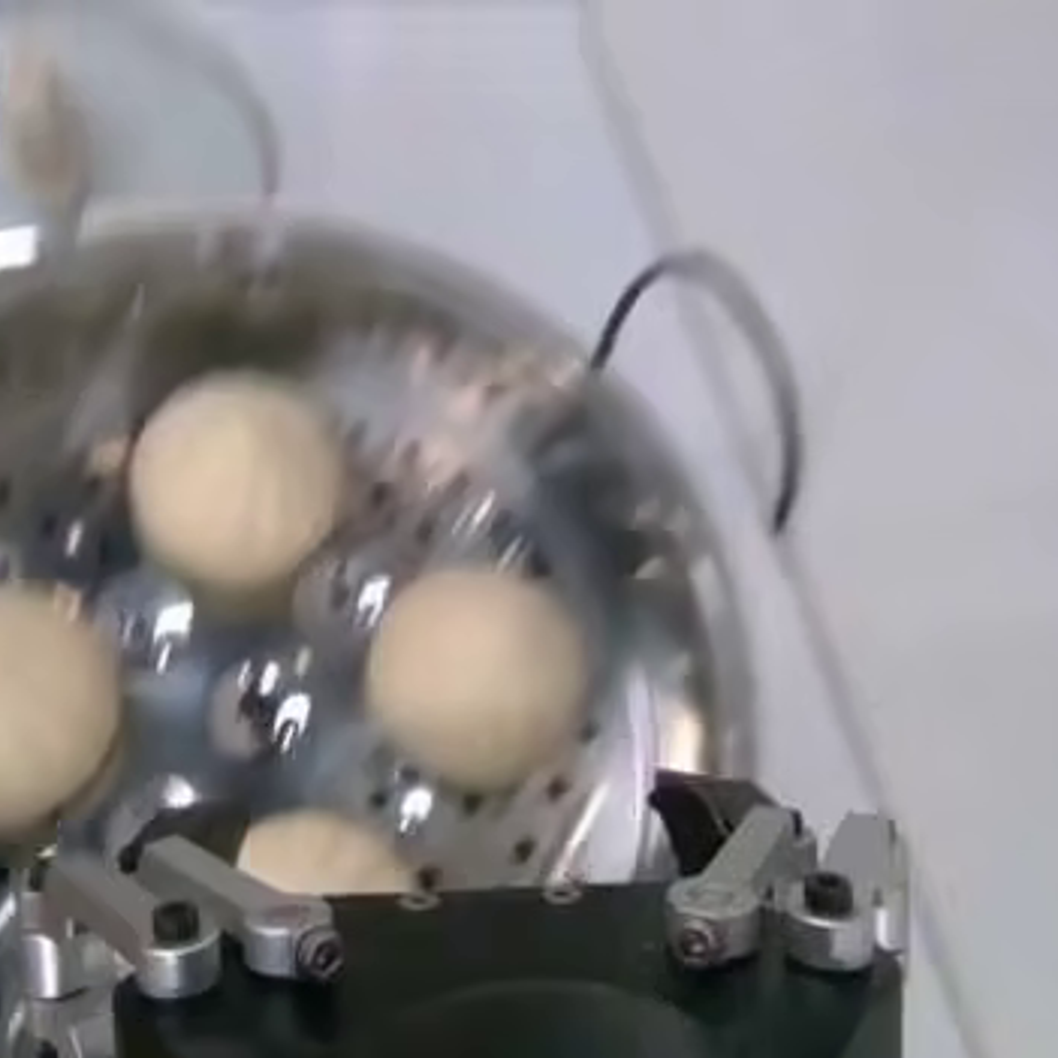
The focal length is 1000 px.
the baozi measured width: 7.1 centimeters
